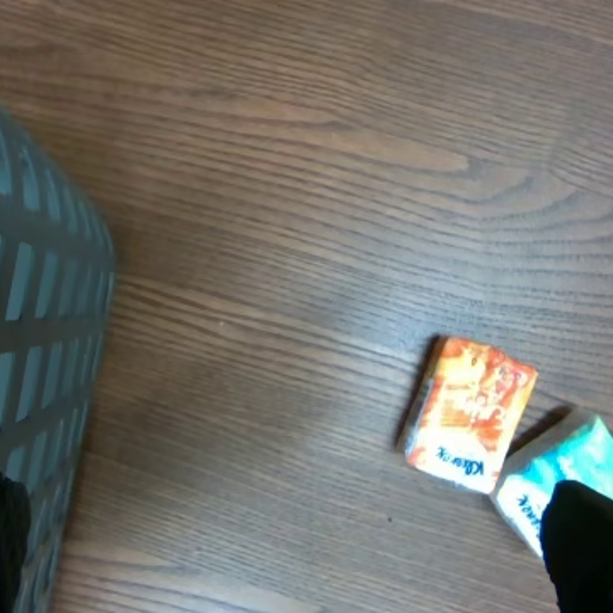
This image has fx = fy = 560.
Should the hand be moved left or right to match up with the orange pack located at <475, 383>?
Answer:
Right, judging by the image.
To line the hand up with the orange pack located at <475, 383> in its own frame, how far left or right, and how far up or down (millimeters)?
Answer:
Move the gripper 108 millimeters to the right and 100 millimeters down.
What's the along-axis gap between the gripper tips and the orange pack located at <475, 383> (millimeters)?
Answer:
186 millimeters in the pointing direction.
